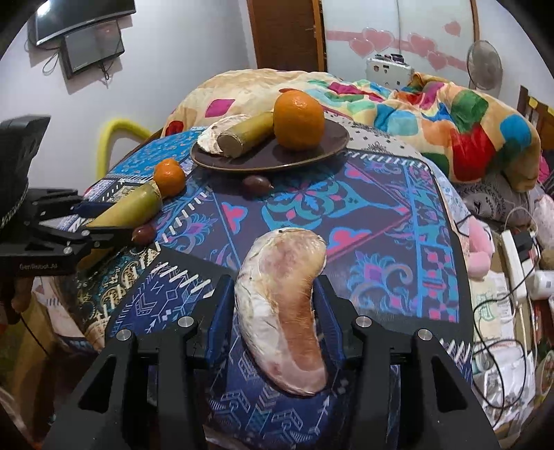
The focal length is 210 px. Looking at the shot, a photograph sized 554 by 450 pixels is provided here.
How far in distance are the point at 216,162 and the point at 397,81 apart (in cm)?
163.2

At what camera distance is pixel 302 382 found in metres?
0.079

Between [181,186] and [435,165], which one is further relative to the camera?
[435,165]

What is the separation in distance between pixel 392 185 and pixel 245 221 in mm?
143

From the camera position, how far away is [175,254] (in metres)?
0.150

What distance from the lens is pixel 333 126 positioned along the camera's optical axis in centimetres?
25.1

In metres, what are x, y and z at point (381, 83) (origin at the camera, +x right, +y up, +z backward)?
(0.819, 1.078, -1.156)

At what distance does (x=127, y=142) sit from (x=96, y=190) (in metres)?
1.147

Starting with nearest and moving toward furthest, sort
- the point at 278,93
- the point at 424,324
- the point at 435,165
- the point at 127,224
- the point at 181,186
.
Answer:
the point at 424,324
the point at 127,224
the point at 181,186
the point at 435,165
the point at 278,93

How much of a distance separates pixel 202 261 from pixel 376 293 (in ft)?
0.380

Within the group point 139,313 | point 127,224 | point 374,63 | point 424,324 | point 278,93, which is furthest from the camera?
point 374,63

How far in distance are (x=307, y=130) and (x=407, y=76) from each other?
159.3 centimetres

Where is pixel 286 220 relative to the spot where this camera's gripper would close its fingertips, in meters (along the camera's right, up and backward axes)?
(0.011, 0.044, -0.036)

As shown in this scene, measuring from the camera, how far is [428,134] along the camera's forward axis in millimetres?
363

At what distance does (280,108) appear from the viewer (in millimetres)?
198

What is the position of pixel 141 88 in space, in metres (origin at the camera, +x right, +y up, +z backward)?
(-0.882, 0.968, -1.027)

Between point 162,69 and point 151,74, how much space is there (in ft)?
0.389

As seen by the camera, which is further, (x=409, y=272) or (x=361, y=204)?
(x=361, y=204)

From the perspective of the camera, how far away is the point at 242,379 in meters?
0.088

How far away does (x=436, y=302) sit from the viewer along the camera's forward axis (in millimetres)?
99

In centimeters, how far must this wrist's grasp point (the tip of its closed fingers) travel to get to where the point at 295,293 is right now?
2.2

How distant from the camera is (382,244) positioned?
0.448ft

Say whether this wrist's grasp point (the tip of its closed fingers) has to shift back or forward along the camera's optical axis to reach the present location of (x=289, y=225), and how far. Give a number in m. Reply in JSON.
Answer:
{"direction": "forward", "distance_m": 0.031}

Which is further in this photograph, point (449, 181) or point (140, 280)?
point (449, 181)

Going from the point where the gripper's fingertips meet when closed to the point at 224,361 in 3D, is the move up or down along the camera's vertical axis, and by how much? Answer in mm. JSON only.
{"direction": "down", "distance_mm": 32}

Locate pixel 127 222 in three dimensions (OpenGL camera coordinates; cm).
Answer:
(-12.6, 0.7, -16.0)

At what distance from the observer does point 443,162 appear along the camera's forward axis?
1.140ft
